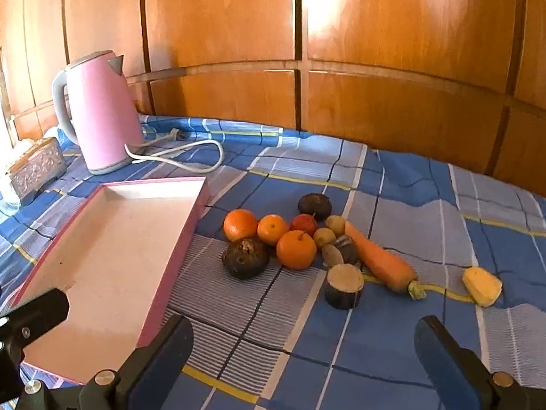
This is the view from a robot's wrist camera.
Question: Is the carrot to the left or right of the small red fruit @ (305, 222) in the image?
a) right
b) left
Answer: a)

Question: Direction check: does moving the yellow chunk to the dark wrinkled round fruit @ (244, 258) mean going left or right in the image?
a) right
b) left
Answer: b)

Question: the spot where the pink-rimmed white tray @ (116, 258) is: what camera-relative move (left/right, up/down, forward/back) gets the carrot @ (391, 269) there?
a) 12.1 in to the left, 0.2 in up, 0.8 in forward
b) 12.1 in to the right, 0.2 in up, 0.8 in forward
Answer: a)

